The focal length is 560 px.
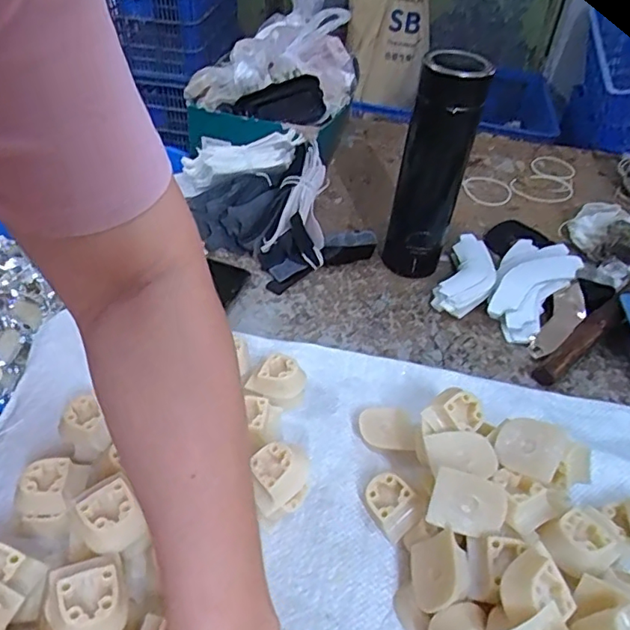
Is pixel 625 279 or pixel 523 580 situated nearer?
pixel 523 580

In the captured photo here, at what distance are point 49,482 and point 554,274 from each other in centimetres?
51.7

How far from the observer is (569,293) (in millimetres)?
595

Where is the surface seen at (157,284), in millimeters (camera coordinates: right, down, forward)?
(-74, -14, 262)

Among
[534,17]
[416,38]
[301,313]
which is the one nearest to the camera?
[301,313]

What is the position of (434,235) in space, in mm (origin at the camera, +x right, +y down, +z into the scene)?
(125, -83, 581)

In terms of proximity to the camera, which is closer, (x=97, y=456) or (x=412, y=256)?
(x=97, y=456)

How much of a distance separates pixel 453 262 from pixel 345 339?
0.600ft

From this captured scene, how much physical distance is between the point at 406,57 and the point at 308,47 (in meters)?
1.356

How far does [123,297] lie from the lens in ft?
0.862

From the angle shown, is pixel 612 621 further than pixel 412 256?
No

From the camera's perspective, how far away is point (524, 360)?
0.542 meters

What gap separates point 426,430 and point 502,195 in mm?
477

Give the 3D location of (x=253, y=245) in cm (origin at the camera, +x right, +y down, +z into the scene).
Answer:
(-6.8, -7.7, 61.0)

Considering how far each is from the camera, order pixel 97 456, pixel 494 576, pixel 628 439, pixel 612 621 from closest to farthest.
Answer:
1. pixel 612 621
2. pixel 494 576
3. pixel 97 456
4. pixel 628 439

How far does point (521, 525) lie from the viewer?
1.189ft

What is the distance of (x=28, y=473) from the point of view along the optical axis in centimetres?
38.0

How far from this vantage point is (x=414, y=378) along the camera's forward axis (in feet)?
1.644

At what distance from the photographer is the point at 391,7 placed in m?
1.998

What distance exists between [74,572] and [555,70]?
2.298 m

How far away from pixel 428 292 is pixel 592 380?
182mm

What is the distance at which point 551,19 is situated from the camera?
6.830 ft

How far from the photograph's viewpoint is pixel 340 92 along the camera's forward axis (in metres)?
0.736
